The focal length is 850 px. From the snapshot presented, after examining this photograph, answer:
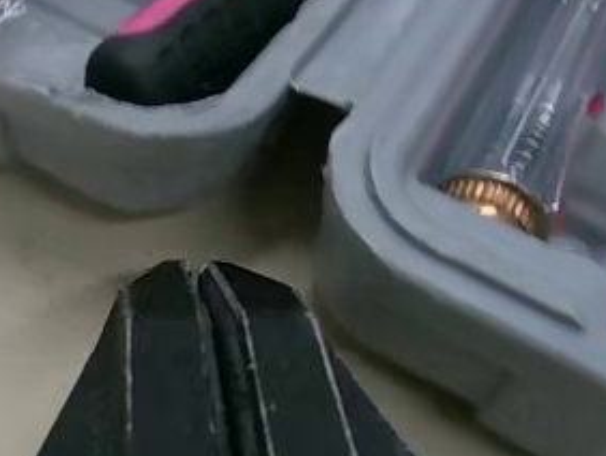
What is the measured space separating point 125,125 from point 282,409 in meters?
0.04

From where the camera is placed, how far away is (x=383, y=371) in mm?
112

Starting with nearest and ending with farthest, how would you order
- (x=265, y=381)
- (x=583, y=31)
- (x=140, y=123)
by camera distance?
(x=265, y=381), (x=140, y=123), (x=583, y=31)

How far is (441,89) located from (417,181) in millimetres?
12

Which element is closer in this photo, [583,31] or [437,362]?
[437,362]

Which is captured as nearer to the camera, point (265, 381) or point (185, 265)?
point (265, 381)

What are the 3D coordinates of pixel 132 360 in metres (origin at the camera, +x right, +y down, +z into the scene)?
(-0.014, 0.011, 0.066)

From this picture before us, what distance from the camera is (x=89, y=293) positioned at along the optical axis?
9.9cm

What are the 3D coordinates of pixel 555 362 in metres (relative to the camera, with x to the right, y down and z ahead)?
(0.023, 0.013, 0.084)

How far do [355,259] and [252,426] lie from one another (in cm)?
2.9

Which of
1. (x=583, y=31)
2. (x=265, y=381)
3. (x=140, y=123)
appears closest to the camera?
(x=265, y=381)

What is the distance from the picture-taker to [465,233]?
0.290 feet

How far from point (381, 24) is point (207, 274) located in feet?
0.12

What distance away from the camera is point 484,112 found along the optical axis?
0.11 metres

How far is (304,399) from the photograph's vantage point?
0.07 m

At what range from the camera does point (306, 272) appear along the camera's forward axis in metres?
0.11

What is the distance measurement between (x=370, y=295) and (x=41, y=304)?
38 millimetres

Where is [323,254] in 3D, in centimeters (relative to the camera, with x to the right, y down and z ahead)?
(0.2, 0.3, 9.6)

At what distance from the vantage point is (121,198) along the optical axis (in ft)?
0.33

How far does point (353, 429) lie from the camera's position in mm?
67

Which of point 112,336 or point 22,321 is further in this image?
point 22,321

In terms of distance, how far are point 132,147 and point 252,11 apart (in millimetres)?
30

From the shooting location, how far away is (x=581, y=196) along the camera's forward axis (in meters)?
0.11
